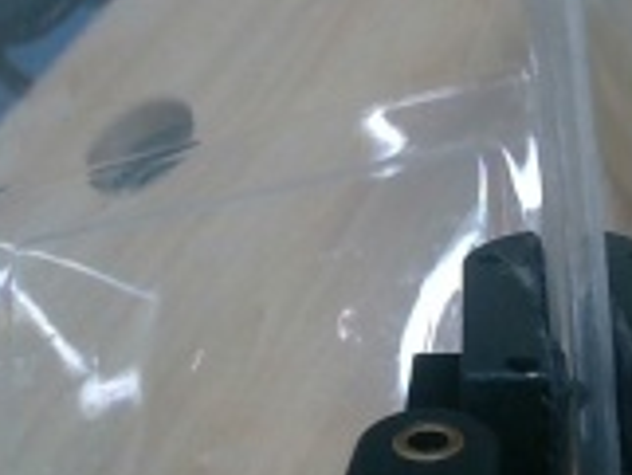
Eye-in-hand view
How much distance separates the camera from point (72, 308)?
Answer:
33.4 centimetres
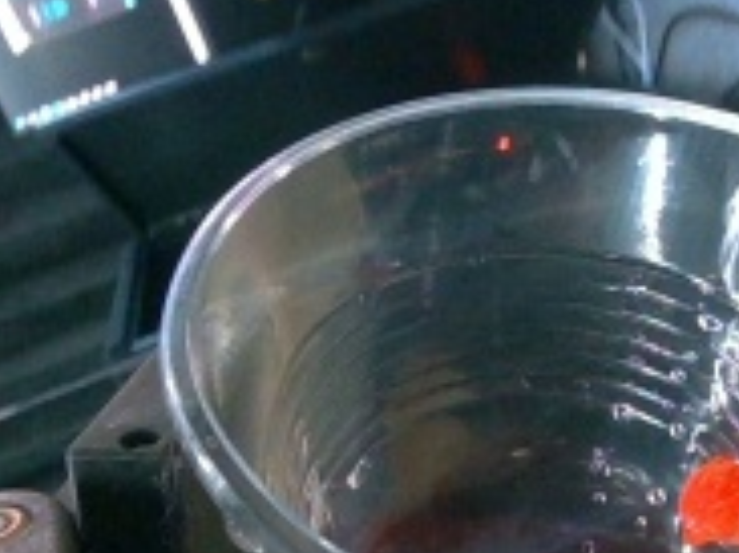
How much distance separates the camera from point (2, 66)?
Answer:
148.5 centimetres
